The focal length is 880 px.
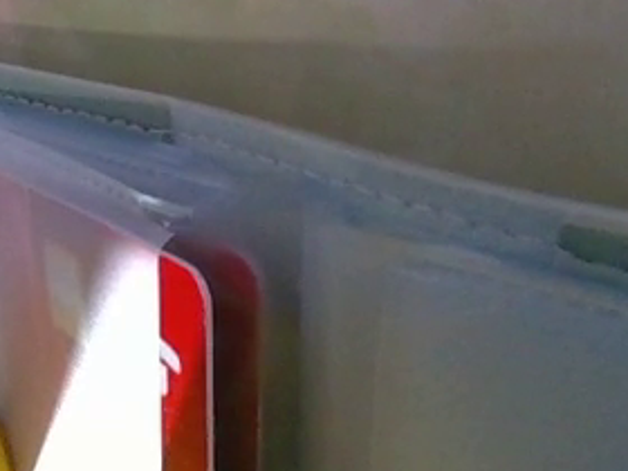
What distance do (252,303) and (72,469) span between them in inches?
1.74

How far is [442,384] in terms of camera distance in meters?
0.08

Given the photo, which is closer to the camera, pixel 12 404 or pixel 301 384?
pixel 301 384

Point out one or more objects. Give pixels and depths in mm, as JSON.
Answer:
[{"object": "red card", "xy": [185, 427], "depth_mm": 83}]

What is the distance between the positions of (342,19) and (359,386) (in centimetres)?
3.5

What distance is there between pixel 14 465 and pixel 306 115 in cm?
7.5

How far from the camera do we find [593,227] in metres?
0.07

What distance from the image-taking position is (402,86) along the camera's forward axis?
0.274 feet

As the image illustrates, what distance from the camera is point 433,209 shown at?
80mm

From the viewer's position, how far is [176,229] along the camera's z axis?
0.09 metres

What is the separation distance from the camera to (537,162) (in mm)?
78

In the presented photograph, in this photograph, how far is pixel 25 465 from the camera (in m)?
0.13

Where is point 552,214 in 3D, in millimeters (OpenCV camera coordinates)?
(19, -2, 77)

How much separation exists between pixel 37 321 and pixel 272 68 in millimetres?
49

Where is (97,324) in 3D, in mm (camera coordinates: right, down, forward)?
(-26, 11, 101)

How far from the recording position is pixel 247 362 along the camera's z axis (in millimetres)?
90

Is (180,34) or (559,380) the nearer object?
(559,380)

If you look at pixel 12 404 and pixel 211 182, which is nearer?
pixel 211 182
